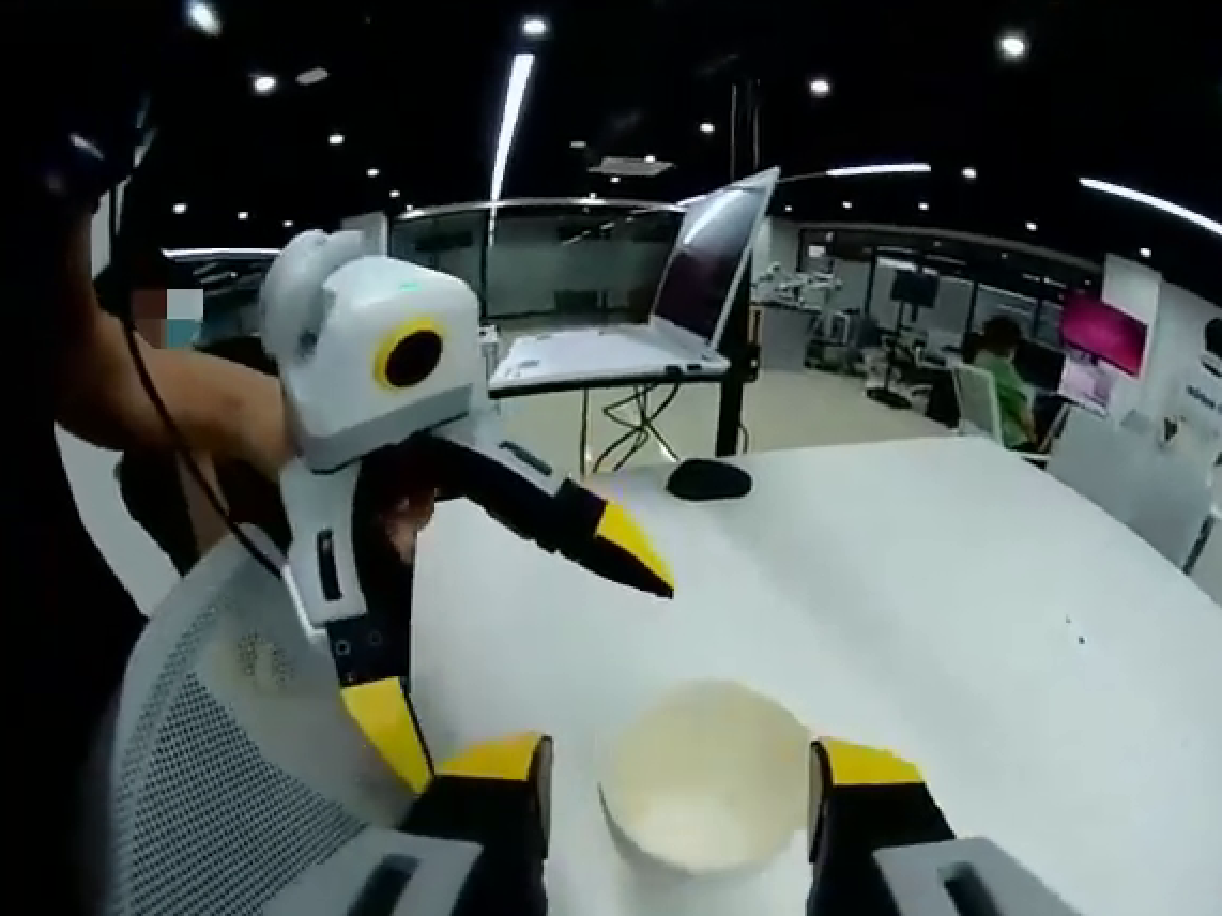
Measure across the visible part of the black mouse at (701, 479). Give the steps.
Actual span ≈ 10.5 cm
Edge pixels: (668, 479), (752, 479)
Span in pixels = 752 - 668 = 84 px
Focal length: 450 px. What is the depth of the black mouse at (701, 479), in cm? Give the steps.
Depth = focal length * actual span / span in pixels = 450 * 10.5 / 84 = 56.2 cm
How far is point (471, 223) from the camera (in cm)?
438.5
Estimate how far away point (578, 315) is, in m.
5.214
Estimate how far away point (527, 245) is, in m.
4.719
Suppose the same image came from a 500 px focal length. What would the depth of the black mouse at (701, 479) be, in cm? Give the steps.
Depth = focal length * actual span / span in pixels = 500 * 10.5 / 84 = 62.5 cm
